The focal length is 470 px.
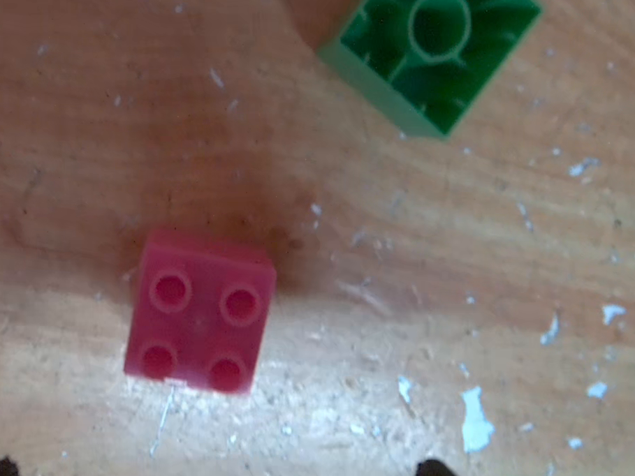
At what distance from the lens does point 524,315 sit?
152mm

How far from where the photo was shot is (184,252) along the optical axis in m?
0.104

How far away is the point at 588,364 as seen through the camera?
161 millimetres

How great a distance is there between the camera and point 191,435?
0.134m

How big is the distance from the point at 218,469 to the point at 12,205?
9.2 centimetres

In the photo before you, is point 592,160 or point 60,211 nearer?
point 60,211

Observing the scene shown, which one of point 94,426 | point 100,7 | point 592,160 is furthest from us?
point 592,160

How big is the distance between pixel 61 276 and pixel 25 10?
0.064 meters

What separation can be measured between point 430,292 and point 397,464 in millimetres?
51

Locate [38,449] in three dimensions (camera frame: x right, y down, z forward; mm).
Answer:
(-80, 58, 123)

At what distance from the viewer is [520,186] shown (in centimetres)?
14.3

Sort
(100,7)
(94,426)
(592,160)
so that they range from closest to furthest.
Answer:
(100,7) → (94,426) → (592,160)

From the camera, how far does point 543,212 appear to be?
14.6 centimetres

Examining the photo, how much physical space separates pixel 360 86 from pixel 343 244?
40 millimetres

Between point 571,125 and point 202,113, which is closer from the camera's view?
point 202,113

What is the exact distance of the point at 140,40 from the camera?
10.8 centimetres

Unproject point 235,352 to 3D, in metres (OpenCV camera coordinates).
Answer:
(-0.020, 0.025, 0.109)

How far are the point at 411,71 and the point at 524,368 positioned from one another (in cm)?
9.0

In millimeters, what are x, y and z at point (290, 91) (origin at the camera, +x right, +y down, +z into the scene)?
(-8, -35, 121)

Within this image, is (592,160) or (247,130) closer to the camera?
(247,130)

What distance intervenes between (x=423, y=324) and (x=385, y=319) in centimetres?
1.1

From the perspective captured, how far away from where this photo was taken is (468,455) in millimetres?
158

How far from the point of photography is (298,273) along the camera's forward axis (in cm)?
13.2
